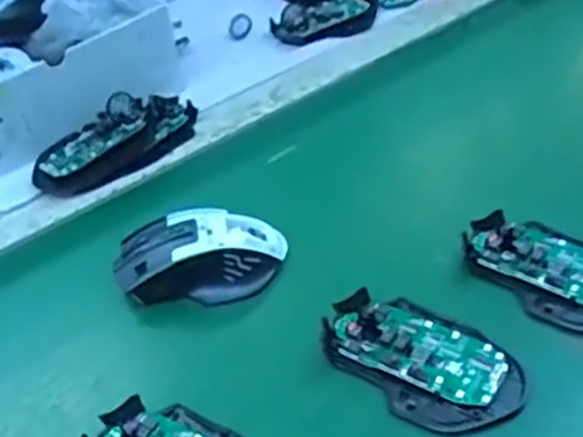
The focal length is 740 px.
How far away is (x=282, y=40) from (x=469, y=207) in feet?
0.997

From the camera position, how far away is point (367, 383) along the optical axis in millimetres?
425

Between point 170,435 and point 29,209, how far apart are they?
268 mm

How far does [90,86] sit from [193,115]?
0.093 meters

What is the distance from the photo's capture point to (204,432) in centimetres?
40.3

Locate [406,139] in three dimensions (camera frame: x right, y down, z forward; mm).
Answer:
(95, -66, 622)

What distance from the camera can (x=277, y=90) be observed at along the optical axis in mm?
687

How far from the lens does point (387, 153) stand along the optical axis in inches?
24.03

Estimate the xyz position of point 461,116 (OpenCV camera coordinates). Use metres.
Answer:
(0.145, -0.087, 0.641)

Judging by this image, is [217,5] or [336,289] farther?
[217,5]

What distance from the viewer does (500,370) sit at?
0.408m

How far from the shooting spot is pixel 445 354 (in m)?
0.424

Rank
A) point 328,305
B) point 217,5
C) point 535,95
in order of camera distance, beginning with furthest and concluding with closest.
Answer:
point 217,5, point 535,95, point 328,305

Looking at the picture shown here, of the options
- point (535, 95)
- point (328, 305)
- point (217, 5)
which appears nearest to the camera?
point (328, 305)

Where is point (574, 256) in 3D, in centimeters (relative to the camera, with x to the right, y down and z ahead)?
(17.9, 2.4, 47.5)

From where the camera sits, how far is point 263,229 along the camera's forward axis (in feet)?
1.699

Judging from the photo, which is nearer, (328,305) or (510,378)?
(510,378)

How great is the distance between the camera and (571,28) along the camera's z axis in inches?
28.70

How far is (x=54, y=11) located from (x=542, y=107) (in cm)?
43.3

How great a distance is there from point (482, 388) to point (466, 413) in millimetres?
17

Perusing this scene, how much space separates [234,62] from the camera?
2.412 ft

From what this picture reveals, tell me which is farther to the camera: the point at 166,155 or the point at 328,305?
the point at 166,155

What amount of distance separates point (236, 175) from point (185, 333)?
0.504 ft
